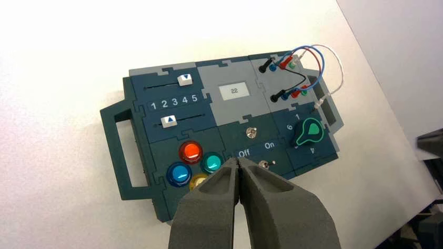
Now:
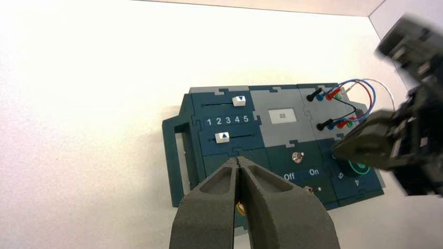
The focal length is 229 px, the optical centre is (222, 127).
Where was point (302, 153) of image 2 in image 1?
[255, 128]
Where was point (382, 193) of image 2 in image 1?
[336, 157]
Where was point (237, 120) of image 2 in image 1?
[185, 100]
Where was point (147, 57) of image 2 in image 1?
[80, 37]
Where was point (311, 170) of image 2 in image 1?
[266, 144]
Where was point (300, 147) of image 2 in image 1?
[254, 121]
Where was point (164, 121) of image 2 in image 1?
[102, 111]
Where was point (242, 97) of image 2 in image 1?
[187, 75]
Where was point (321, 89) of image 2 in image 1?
[272, 59]
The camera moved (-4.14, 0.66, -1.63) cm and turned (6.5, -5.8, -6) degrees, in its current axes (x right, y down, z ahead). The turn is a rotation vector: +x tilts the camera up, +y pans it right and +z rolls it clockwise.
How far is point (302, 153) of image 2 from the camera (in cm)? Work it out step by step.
Match in image 1: (255, 128)
Lens distortion: small
Without the rotation = (255, 128) rotated by (-6.5, 5.8, 6) degrees = (278, 159)
Shift in x = 278 - 302 = -24 px
Pixels from centre = 278 - 222 = 56 px
Depth = (focal length * move right - pixels from centre * move ahead) / shift = (229 * (-4.14) - 56 * (-1.63)) / (-24) = (-948.06 - (-91.28)) / (-24) = -856.78 / (-24) = 35.7 cm
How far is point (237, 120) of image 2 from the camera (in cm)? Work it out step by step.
Match in image 1: (185, 100)
Lens distortion: small
Without the rotation = (185, 100) rotated by (-6.5, 5.8, 6) degrees = (210, 124)
Shift in x = 210 - 237 = -27 px
Pixels from centre = 210 - 222 = -12 px
Depth = (focal length * move right - pixels from centre * move ahead) / shift = (229 * (-4.14) - (-12) * (-1.63)) / (-27) = (-948.06 - 19.56) / (-27) = -967.62 / (-27) = 35.8 cm
